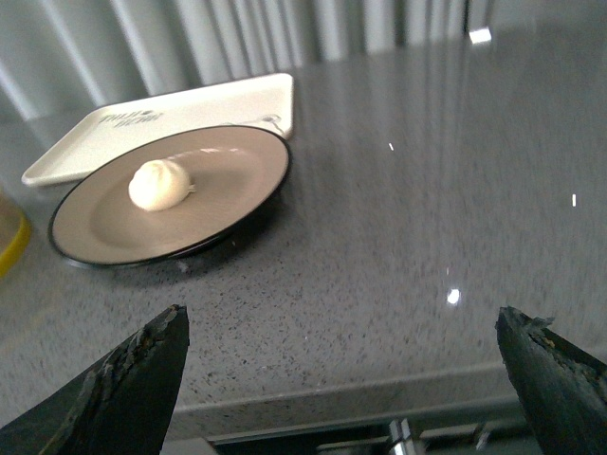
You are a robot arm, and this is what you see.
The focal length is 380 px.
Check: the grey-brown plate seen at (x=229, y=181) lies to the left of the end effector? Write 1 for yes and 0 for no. 1
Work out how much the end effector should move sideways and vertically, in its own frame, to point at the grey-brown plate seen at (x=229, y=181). left by 8.5 centimetres, down by 7.7 centimetres
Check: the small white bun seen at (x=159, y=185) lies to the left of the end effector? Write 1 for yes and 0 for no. 1
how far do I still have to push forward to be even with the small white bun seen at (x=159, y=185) 24.6 centimetres
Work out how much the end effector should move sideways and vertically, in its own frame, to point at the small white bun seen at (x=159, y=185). left by 14.2 centimetres, down by 6.7 centimetres
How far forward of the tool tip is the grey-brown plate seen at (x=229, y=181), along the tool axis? 28.1 centimetres
